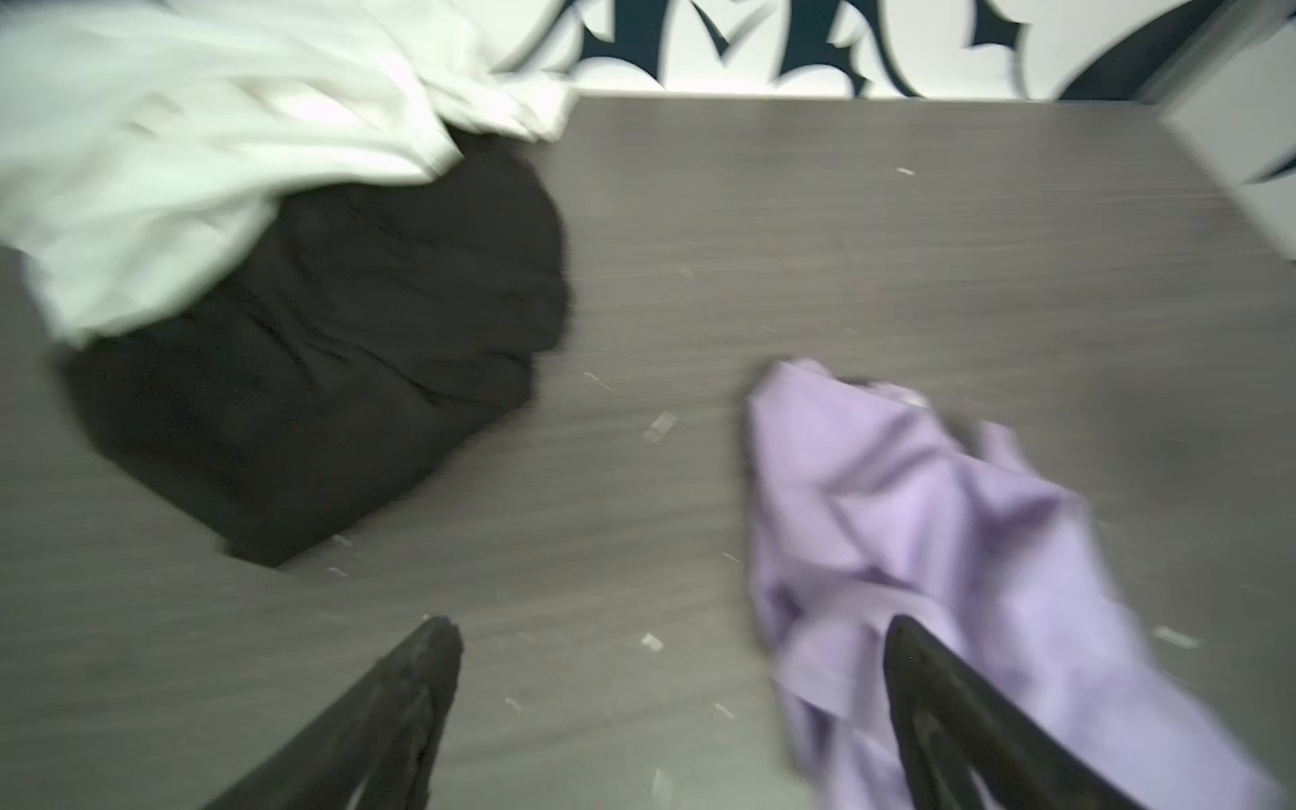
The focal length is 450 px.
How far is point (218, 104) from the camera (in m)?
0.242
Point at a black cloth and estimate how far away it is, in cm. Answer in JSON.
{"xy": [285, 403], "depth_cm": 25.7}
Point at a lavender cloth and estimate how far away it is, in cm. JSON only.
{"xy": [898, 524], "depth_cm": 22.6}
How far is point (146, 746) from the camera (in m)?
0.206
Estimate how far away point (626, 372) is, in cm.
31.2
